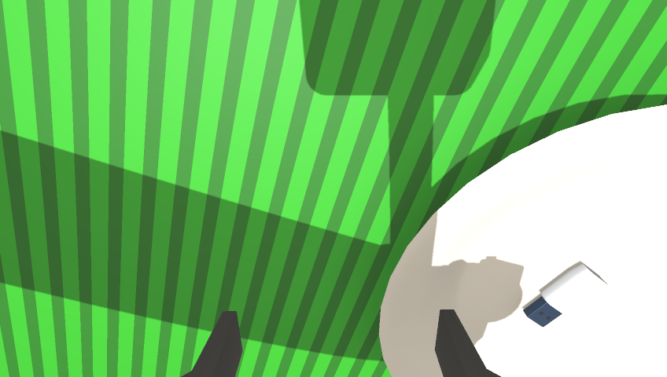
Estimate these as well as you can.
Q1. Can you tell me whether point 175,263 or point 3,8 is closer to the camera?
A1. point 3,8

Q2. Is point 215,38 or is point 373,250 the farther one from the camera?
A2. point 373,250

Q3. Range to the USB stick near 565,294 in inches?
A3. 6 inches

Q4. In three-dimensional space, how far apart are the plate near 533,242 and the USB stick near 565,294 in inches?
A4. 1 inch

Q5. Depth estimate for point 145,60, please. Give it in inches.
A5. 5 inches

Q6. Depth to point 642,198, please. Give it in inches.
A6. 6 inches

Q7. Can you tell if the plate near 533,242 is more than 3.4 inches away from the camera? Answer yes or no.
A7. yes

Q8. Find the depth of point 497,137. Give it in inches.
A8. 5 inches

